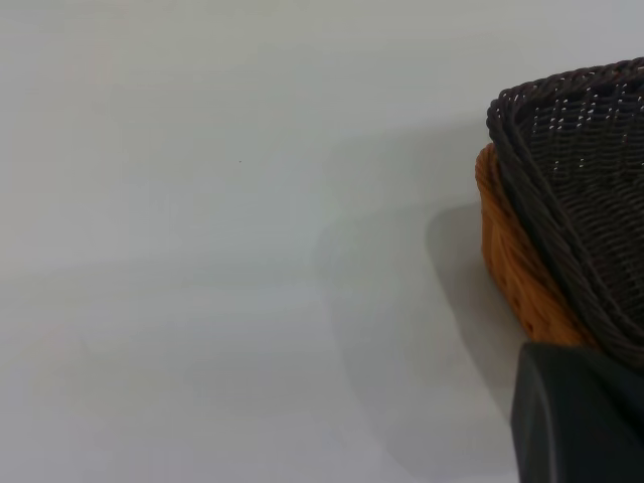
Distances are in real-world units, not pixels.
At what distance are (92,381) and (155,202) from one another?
0.480 feet

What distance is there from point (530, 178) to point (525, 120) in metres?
0.08

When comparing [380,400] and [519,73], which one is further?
[519,73]

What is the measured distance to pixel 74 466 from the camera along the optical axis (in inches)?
14.54

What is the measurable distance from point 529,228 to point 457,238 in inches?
4.81

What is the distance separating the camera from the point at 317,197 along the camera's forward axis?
0.49 metres

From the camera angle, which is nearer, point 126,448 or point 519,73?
point 126,448

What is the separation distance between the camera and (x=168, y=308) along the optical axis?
16.92 inches

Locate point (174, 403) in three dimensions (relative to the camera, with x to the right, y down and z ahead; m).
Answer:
(-0.098, 0.097, 0.393)

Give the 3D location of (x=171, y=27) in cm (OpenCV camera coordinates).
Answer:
(-14.5, -20.5, 57.4)

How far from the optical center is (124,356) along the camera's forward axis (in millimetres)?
408

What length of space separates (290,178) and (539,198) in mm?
213

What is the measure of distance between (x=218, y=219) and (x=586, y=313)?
27.5cm

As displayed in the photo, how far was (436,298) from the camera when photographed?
17.76 inches

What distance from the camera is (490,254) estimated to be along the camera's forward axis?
0.42 m

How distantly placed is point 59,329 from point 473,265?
294mm

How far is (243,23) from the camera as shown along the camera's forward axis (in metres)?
0.57

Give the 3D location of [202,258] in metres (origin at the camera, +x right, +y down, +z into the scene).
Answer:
(-0.093, 0.006, 0.455)

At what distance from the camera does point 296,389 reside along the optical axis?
402 mm

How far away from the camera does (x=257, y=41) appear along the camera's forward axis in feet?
1.83

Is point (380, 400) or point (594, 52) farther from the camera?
point (594, 52)
